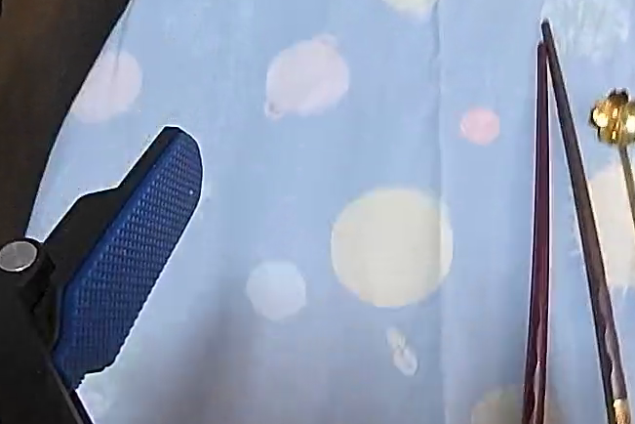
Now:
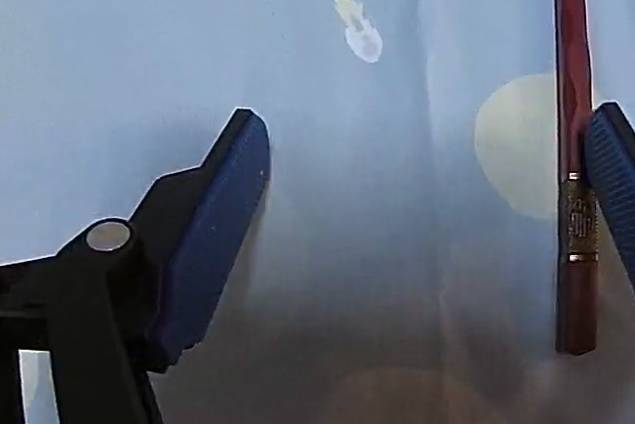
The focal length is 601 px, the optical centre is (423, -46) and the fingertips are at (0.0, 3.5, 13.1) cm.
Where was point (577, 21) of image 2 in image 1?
[541, 357]
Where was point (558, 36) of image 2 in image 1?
[528, 365]
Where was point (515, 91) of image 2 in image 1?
[499, 394]
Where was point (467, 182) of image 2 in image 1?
out of view
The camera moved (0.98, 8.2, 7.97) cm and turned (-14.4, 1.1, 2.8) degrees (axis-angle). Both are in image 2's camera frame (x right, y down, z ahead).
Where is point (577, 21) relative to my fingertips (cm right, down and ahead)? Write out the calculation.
Same point in image 1: (541, 357)
Lens distortion: too large to triangulate
Estimated depth ≈ 14.5 cm
Right of the camera = (x - centre x) · depth / focal length = (577 - 423) · 14.5 / 601 = 3.7 cm
Down from the camera = (y - centre y) · depth / focal length = (21 - (-46)) · 14.5 / 601 = 1.6 cm
Offset = (right, down, depth) - fingertips = (3.7, 1.6, 14.5) - (0.0, 3.5, 13.1) = (3.7, -1.9, 1.4) cm
Between the fingers? no
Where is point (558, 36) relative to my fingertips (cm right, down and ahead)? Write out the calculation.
Same point in image 1: (528, 365)
Lens distortion: too large to triangulate
Estimated depth ≈ 14.3 cm
Right of the camera = (x - centre x) · depth / focal length = (558 - 423) · 14.3 / 601 = 3.2 cm
Down from the camera = (y - centre y) · depth / focal length = (36 - (-46)) · 14.3 / 601 = 2.0 cm
Offset = (right, down, depth) - fingertips = (3.2, 2.0, 14.3) - (0.0, 3.5, 13.1) = (3.2, -1.5, 1.2) cm
Between the fingers? no
